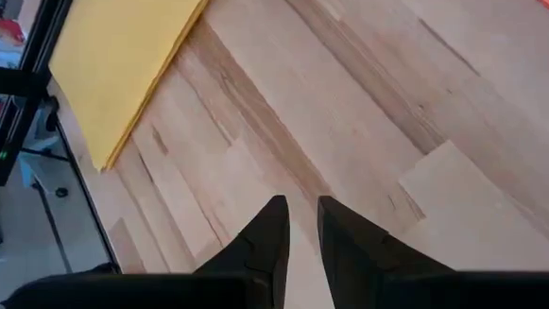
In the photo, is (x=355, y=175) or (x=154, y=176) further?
(x=154, y=176)

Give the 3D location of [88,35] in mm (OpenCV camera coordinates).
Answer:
(-262, -168, 436)

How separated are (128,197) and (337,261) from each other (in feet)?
1.244

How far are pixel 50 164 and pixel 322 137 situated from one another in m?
2.531

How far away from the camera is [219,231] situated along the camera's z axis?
0.310 metres

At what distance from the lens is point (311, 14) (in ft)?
0.827

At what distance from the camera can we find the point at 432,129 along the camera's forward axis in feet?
0.665

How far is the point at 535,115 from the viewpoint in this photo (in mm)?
172

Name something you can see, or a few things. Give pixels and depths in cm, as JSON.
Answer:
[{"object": "yellow sheet", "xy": [128, 52], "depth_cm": 38.2}]

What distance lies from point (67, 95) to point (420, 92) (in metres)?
0.502

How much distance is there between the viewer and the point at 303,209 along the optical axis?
0.843 ft

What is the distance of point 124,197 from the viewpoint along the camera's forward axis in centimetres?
40.5

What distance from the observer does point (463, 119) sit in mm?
192

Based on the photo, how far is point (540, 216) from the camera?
17.1cm

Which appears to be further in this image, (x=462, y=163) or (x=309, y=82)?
(x=309, y=82)

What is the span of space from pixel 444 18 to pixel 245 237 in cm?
20.4

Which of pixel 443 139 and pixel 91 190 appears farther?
pixel 91 190

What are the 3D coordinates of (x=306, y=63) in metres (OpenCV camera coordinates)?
(0.027, -0.075, 0.255)
